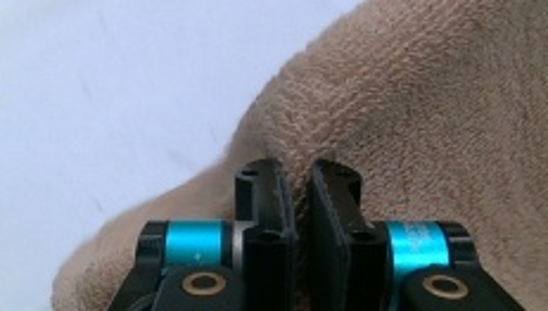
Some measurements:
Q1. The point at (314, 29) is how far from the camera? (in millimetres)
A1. About 293 millimetres.

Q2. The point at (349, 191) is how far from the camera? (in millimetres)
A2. About 98 millimetres.

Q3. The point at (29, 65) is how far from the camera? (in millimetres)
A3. About 252 millimetres.

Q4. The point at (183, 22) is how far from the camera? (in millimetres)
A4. About 284 millimetres.

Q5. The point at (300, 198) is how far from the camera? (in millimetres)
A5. About 111 millimetres.

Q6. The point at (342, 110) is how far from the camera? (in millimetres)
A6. About 123 millimetres.

